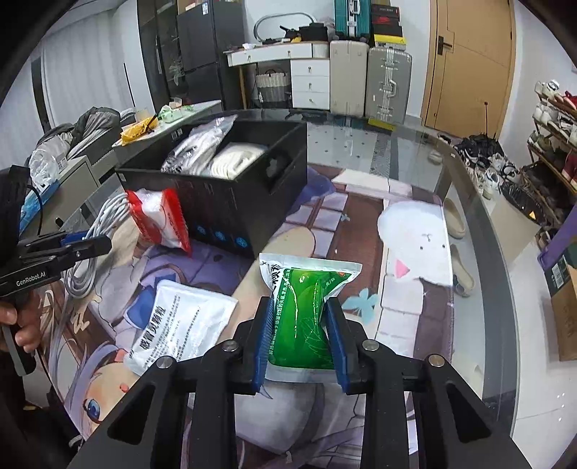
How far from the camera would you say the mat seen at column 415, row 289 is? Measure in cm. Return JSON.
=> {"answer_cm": 15.3}
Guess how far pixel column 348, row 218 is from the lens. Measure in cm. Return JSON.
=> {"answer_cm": 20.5}
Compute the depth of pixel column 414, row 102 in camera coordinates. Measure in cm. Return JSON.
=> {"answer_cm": 164.7}
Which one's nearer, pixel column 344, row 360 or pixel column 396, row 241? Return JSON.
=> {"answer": "pixel column 344, row 360"}
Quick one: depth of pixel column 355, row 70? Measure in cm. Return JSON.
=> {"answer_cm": 128.1}
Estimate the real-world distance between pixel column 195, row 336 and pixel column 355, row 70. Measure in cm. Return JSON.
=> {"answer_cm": 194.5}
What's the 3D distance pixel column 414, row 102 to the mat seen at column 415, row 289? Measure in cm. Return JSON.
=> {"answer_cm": 238.7}
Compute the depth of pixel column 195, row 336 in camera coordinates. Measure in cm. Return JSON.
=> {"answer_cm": 12.6}
